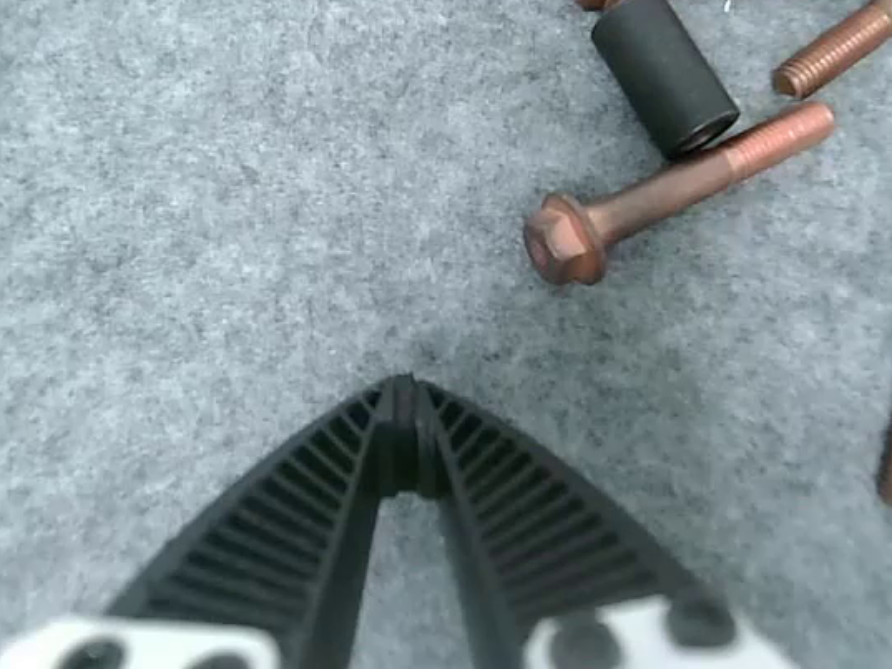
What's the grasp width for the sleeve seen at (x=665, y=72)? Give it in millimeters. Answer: Around 17 millimeters
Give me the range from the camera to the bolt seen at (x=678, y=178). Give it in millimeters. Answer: Around 158 millimeters
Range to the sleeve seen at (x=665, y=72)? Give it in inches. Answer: Around 6.3 inches
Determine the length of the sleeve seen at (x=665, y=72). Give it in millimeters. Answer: Around 36 millimeters
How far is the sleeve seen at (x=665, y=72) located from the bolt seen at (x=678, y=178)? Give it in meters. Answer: Around 0.023 meters
